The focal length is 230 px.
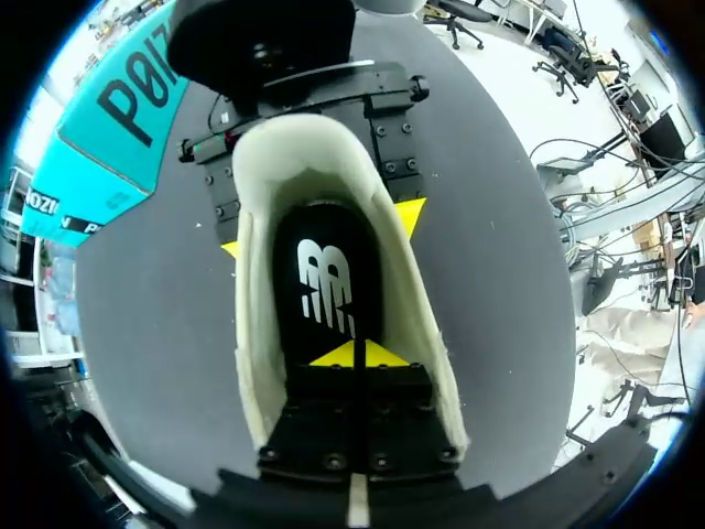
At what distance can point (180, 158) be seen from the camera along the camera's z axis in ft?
0.319

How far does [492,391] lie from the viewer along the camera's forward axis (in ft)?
0.513

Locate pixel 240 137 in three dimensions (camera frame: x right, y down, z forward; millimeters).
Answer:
(-65, -68, 105)

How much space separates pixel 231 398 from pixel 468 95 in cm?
40.4

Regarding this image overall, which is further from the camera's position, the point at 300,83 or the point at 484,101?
the point at 484,101

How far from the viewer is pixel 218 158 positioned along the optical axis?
105mm

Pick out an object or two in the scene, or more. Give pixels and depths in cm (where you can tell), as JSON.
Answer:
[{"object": "black insole", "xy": [325, 281], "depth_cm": 12.5}, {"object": "shoebox", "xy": [111, 122]}]

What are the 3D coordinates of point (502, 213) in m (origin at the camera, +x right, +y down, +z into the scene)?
(0.134, -0.043, 0.180)

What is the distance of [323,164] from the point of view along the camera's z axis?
80mm

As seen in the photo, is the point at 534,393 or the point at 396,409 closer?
the point at 396,409

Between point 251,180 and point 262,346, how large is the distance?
68 millimetres

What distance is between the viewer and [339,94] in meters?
0.091

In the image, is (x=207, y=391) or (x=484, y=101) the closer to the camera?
(x=207, y=391)

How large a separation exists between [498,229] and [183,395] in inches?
13.21

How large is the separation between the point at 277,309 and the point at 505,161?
24.6cm

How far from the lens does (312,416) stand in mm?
64

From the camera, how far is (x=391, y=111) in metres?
0.102

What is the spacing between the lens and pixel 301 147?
0.223 feet
